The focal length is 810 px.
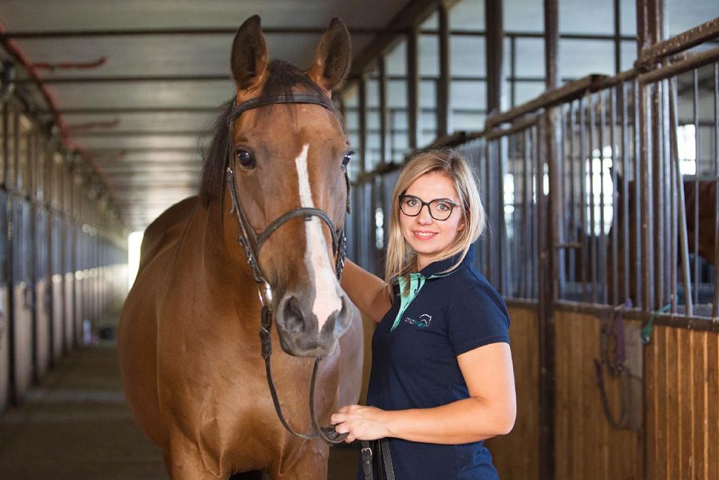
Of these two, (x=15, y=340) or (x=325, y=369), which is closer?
(x=325, y=369)

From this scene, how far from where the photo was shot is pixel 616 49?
17.0ft

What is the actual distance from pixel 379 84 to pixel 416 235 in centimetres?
589

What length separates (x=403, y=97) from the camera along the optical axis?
9947 millimetres

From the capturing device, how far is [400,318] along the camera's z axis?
166 centimetres

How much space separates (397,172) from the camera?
19.1 ft

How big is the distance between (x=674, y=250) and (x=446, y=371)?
1333 millimetres

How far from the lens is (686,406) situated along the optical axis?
2375 mm

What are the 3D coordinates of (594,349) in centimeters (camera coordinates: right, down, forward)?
(89, 41, 308)

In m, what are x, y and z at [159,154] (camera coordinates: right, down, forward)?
(-3.48, -1.48, 14.08)

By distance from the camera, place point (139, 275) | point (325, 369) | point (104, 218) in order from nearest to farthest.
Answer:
point (325, 369)
point (139, 275)
point (104, 218)

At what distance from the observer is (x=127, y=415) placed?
6782mm

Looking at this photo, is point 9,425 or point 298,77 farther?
point 9,425

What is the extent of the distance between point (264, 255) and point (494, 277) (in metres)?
2.93

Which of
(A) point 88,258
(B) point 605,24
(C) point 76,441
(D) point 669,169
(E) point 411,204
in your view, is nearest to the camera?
(E) point 411,204

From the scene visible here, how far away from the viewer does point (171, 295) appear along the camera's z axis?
2234mm

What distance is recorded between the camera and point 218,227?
2051 millimetres

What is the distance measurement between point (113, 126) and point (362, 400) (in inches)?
281

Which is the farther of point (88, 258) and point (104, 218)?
point (104, 218)

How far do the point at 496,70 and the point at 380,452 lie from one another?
3.30 meters

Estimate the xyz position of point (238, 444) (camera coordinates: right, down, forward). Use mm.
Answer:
(-308, 523, 2071)

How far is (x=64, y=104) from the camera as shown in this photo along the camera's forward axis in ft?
32.7

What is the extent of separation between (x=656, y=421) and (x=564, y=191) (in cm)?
131
